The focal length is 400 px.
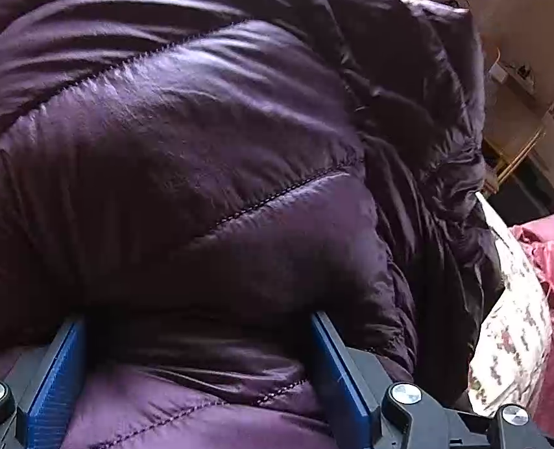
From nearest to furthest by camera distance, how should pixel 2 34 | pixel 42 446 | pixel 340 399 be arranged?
pixel 42 446 < pixel 340 399 < pixel 2 34

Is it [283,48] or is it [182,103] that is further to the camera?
[283,48]

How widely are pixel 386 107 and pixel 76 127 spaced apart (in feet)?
0.349

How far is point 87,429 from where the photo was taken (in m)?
0.079

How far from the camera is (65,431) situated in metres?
0.076

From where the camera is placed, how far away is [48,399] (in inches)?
2.77

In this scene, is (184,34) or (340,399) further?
(184,34)

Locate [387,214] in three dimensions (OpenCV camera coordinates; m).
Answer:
(0.040, -0.004, 0.139)

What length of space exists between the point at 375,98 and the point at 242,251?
0.264 feet

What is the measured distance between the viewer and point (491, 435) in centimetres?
7.0

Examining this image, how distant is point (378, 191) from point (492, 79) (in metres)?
2.017

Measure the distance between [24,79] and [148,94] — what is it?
0.042 meters

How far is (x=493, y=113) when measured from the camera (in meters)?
1.730

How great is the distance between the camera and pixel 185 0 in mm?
117

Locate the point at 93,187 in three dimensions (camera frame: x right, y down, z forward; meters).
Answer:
(-0.046, -0.009, 0.094)

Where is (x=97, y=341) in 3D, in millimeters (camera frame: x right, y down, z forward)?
(-49, 34, 102)

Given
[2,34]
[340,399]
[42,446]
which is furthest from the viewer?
[2,34]

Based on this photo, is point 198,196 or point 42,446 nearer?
point 42,446

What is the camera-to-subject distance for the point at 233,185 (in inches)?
4.06

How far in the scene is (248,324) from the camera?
0.106 m

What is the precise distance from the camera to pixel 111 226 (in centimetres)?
9.6

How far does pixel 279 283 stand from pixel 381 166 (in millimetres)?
61
